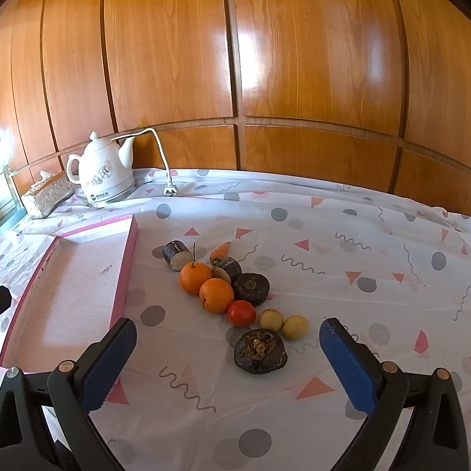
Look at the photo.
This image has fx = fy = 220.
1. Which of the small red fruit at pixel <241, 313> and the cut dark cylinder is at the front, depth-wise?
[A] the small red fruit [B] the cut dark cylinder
A
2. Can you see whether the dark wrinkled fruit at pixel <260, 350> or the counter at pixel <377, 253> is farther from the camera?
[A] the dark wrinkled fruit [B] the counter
B
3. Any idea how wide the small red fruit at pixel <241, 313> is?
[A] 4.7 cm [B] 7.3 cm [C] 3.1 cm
C
